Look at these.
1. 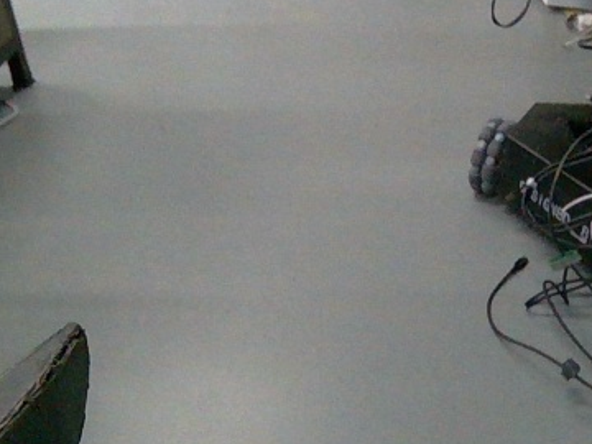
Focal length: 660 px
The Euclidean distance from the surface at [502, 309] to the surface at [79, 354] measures 38 inches.
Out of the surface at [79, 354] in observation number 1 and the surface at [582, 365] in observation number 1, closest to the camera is the surface at [79, 354] in observation number 1.
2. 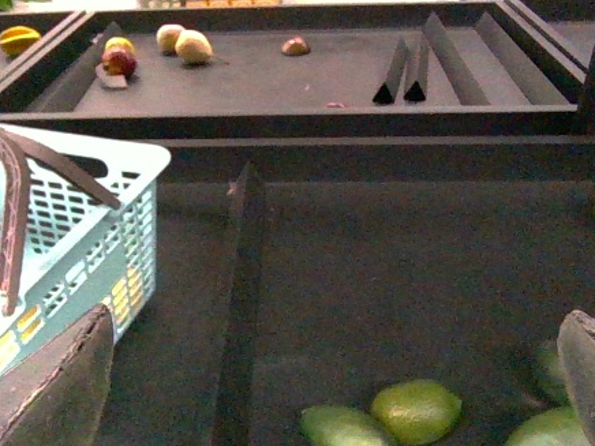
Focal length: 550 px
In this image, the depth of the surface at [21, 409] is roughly 3 inches.
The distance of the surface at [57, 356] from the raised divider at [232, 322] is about 20 inches.
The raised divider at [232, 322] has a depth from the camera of 22 inches.
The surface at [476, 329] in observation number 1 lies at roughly 37 inches from the camera.
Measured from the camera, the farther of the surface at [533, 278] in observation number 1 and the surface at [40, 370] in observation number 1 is the surface at [533, 278] in observation number 1.
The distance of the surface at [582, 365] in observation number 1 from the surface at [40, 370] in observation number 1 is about 36 inches.
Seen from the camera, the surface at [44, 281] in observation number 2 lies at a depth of 16 inches.
